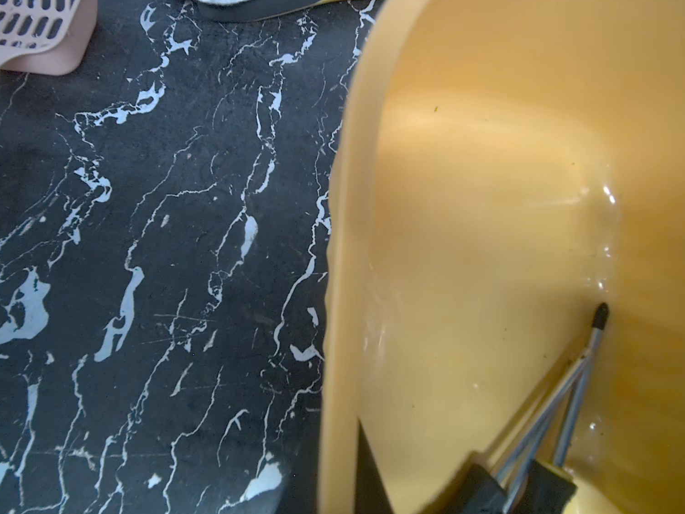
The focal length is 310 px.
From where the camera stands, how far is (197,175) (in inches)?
8.08

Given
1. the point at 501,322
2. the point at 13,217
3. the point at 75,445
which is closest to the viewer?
the point at 501,322

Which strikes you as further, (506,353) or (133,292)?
(133,292)

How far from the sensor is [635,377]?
135 millimetres

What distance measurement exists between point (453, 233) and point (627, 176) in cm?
7.9

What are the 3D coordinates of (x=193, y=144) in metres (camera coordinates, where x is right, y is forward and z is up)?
(-0.104, 0.212, 0.074)

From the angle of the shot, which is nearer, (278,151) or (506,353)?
(506,353)

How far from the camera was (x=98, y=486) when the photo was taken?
0.498ft

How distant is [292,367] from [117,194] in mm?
154

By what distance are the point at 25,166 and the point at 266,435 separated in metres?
0.224

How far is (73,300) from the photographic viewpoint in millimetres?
176

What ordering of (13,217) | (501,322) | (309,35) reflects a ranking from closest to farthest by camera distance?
(501,322), (13,217), (309,35)

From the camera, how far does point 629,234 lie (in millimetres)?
133

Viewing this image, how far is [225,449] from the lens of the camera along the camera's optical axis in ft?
0.526

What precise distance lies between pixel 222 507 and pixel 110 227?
0.164 meters

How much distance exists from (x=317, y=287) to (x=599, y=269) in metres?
0.141

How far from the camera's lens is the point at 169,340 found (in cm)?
17.4

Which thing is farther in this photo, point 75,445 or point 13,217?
point 13,217

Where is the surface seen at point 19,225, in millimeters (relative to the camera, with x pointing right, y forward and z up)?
(-199, 186, 18)

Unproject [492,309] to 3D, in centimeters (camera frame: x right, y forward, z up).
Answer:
(6.4, 13.2, -2.1)

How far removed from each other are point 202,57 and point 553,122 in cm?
24.2

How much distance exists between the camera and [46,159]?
0.200 m

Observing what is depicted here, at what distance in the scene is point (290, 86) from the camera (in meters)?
0.232
